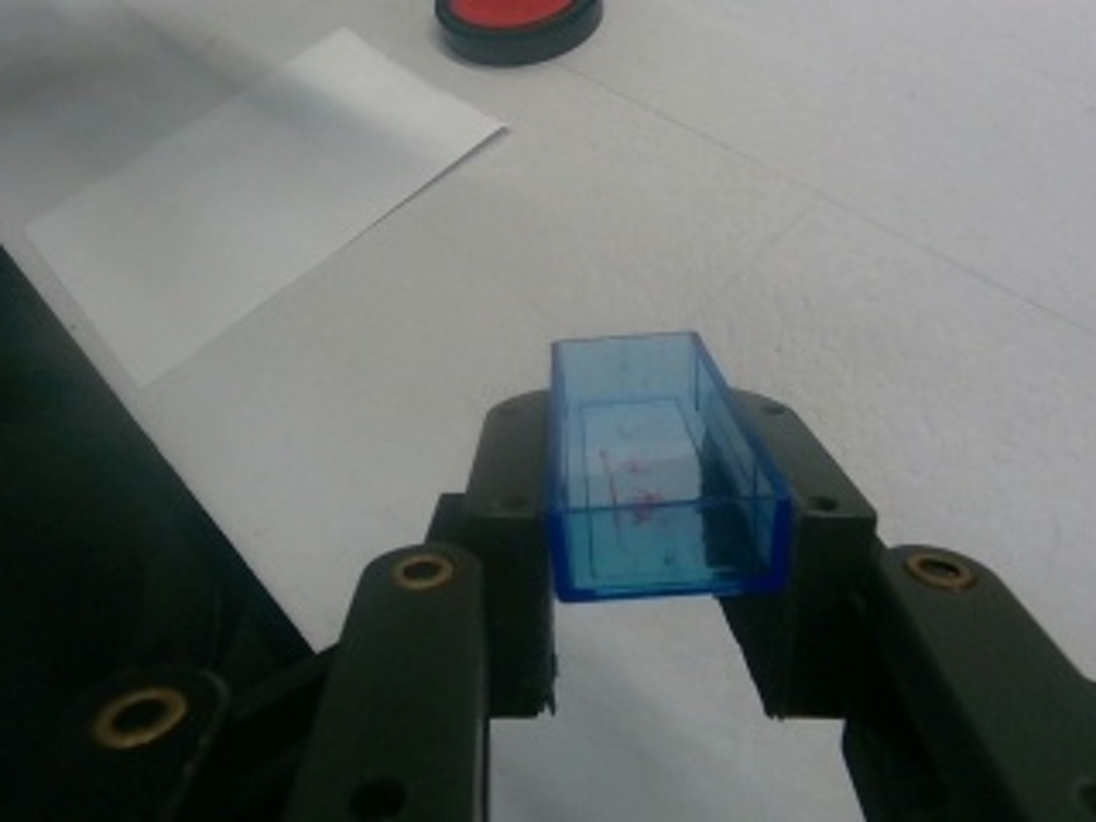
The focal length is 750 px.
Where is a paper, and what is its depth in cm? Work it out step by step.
Position in the image: (172, 248)
Edges: (84, 308), (410, 75)
Apparent span = √((410 - 84)² + (308 - 75)²) = 401 px
Actual span ≈ 14.9 cm
Depth = focal length · actual span / apparent span = 750 · 14.9 / 401 = 27.9 cm
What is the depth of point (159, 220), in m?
0.27
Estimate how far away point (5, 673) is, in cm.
19.6
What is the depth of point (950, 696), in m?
0.06
